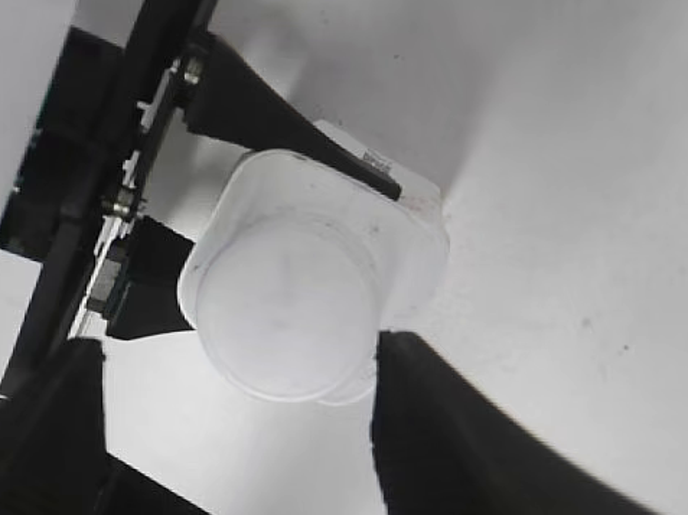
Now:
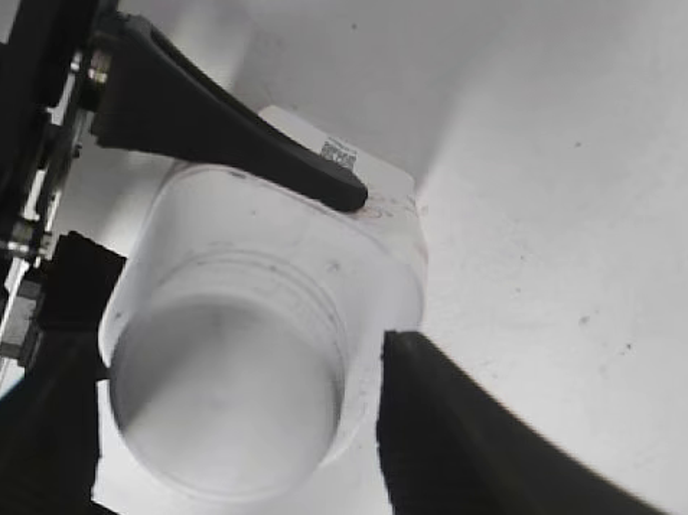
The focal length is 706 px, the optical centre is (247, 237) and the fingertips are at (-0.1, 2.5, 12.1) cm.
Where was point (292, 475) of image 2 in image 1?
[338, 376]
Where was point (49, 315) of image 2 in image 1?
[136, 271]
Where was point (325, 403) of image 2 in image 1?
[367, 321]
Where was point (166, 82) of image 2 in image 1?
[248, 83]
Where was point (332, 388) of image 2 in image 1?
[375, 309]
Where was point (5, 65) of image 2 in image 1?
[123, 63]
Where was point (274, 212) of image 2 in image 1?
[328, 187]
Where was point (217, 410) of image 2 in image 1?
[281, 324]
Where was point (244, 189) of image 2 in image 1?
[304, 169]
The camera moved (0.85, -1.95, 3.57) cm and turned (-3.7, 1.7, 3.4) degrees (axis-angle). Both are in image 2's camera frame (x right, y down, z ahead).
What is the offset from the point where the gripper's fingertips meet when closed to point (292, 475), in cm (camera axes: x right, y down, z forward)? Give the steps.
Same point in image 1: (338, 376)
Lens distortion: small
Without the rotation = (338, 376) rotated by (3.7, -1.7, -3.4) degrees = (323, 324)
Shift in y = 324 - 475 = -151 px
Pixels from centre = 324 - 237 = 87 px
Depth = (focal length × move down - pixels from centre × move ahead) / shift = (706 × (-1.95) - 87 × 3.57) / (-151) = (-1376.7 - 310.59) / (-151) = -1687.29 / (-151) = 11.2 cm
Right of the camera = (x - centre x) × depth / focal length = (292 - 247) × 11.2 / 706 = 0.7 cm
Down from the camera = (y - centre y) × depth / focal length = (475 - 237) × 11.2 / 706 = 3.8 cm
Offset = (right, down, depth) - fingertips = (0.7, 3.8, 11.2) - (-0.1, 2.5, 12.1) = (0.8, 1.3, -0.9) cm
Would closing now pinch that exact spot? yes
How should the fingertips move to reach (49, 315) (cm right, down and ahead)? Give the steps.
Same point in image 1: (136, 271)
Lens distortion: small
Without the rotation = (136, 271) rotated by (3.7, -1.7, -3.4) degrees = (115, 233)
Shift in y = 233 - 315 = -82 px
Pixels from centre = 233 - 237 = -4 px
Depth = (focal length × move down - pixels from centre × move ahead) / shift = (706 × (-1.95) - (-4) × 3.57) / (-82) = (-1376.7 - (-14.28)) / (-82) = -1362.42 / (-82) = 16.6 cm
Right of the camera = (x - centre x) × depth / focal length = (49 - 247) × 16.6 / 706 = -4.7 cm
Down from the camera = (y - centre y) × depth / focal length = (315 - 237) × 16.6 / 706 = 1.8 cm
Offset = (right, down, depth) - fingertips = (-4.7, 1.8, 16.6) - (-0.1, 2.5, 12.1) = (-4.6, -0.7, 4.5) cm
Would closing now pinch that exact spot? no
